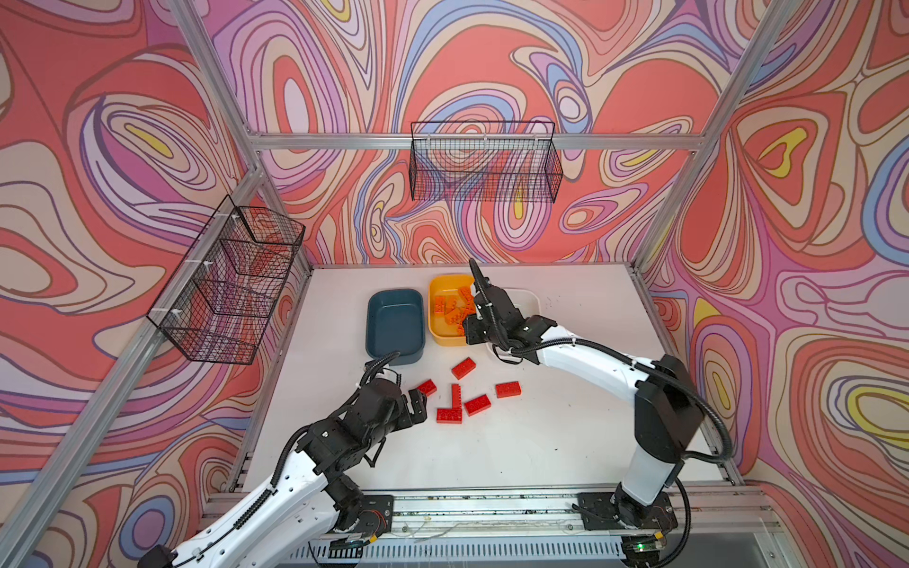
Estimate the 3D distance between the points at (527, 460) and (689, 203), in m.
0.868
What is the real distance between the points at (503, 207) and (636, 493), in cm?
83.6
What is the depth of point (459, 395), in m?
0.911
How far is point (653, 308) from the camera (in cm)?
118.9
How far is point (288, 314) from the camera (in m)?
1.160
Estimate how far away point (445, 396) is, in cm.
92.5
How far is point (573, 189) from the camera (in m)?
1.065
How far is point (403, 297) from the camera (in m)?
1.072
